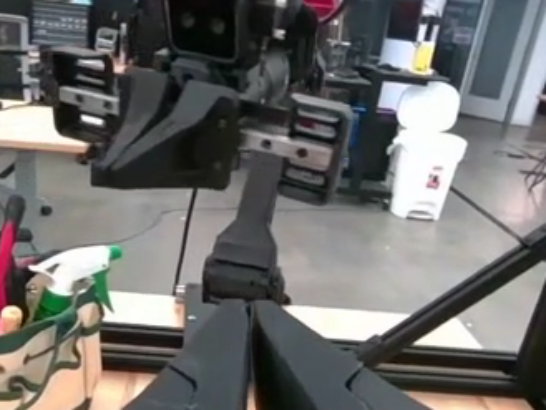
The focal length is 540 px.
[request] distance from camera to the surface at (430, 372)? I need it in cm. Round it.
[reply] 68
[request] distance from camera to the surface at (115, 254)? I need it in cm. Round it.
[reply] 53
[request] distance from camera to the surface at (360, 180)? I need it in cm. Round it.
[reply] 414
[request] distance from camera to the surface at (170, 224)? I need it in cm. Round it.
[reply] 324
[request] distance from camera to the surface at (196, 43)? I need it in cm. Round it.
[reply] 31
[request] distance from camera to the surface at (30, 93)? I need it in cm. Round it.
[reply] 269
